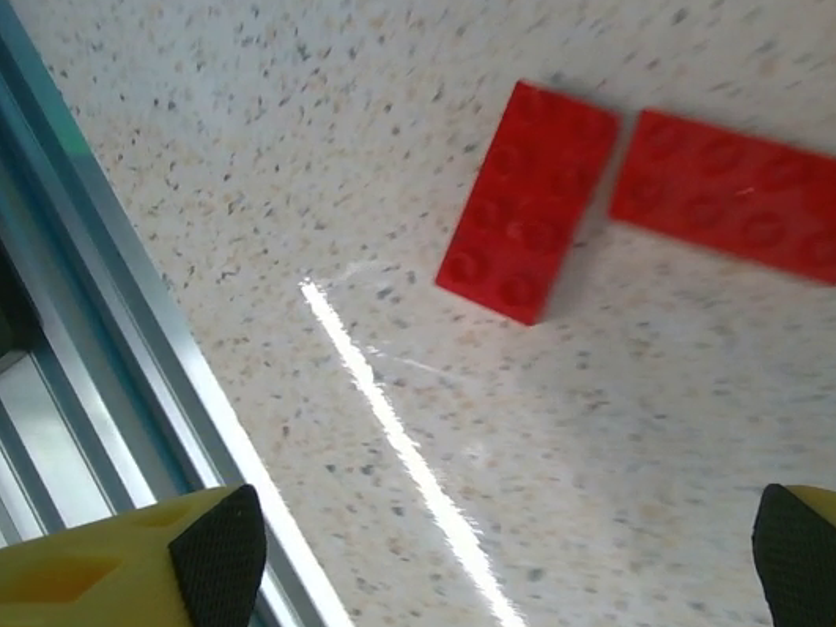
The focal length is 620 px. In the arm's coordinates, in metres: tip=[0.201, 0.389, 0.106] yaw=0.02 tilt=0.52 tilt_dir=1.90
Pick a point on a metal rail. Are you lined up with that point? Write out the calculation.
Metal rail: pixel (57, 298)
Where the gripper would land: (564, 410)
Gap right in the picture ≈ -0.188 m
Gap up in the picture ≈ 0.038 m
Picture right, in the arm's axes = (cos(yaw), sin(yaw)) = (cos(0.02), sin(0.02)) = (1.000, 0.020)
Picture up, in the arm's axes = (-sin(yaw), cos(yaw)) = (-0.020, 1.000)
Move = gap right · picture right + gap up · picture up = -0.188 · (1.000, 0.020) + 0.038 · (-0.020, 1.000) = (-0.189, 0.034) m
New position = tip + move = (0.201, 0.389) + (-0.189, 0.034) = (0.012, 0.423) m
Length of the move = √((-0.189)² + 0.034²) = 0.192 m
Lined up (within 0.02 m)? 0.192 ≥ 0.02, so no
